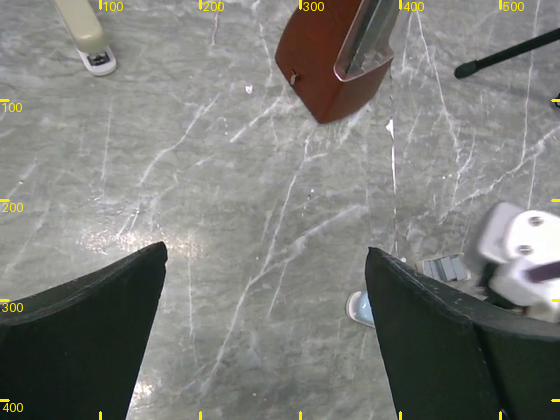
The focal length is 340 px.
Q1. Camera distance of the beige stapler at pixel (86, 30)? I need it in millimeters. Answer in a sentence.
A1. It's 306 mm away.

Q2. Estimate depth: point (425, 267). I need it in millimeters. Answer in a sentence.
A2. Point (425, 267) sits about 377 mm away.

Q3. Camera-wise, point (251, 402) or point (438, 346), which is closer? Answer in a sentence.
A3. Point (438, 346) is nearer the lens.

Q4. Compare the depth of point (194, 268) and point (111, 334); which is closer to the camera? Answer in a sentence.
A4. I'd say point (111, 334).

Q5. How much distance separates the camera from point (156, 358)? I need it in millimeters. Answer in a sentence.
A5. It's about 303 mm away.

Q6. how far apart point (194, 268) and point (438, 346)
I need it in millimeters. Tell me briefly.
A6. Just about 276 mm.

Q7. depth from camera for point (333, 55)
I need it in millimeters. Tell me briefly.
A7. Roughly 323 mm from the viewpoint.

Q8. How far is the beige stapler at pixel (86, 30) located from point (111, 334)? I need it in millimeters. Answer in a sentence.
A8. The distance is about 312 mm.

